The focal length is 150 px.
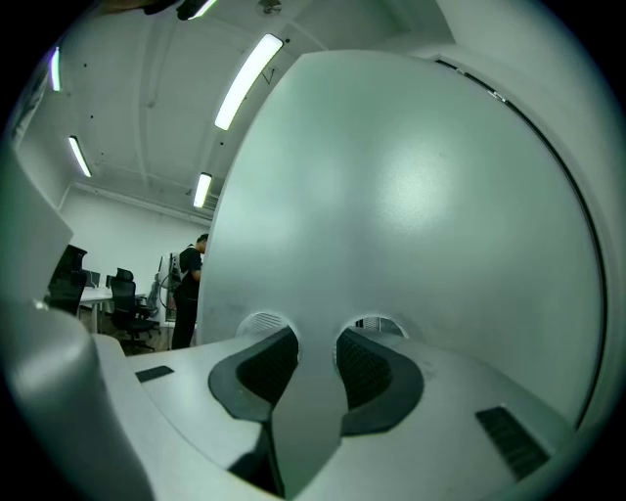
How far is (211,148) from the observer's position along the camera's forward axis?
2125 millimetres
